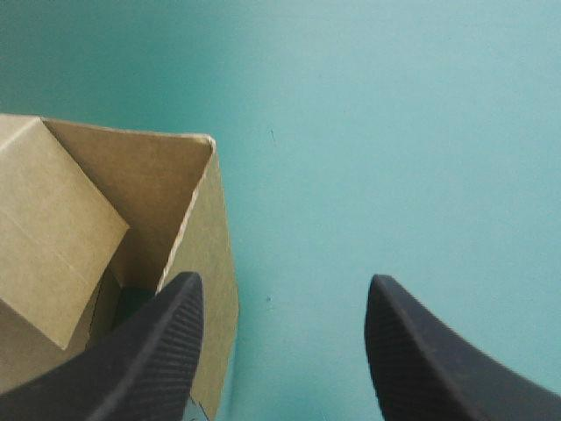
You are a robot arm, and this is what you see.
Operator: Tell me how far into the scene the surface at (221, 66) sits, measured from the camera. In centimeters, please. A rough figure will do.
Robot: 49 cm
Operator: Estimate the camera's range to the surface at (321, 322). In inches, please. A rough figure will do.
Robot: 14 in
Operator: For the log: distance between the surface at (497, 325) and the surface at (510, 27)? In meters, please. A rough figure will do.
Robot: 0.34 m
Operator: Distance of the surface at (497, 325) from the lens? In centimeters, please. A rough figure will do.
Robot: 36 cm
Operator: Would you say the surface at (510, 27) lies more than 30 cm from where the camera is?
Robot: yes
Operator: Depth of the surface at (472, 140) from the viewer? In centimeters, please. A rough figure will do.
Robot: 44 cm
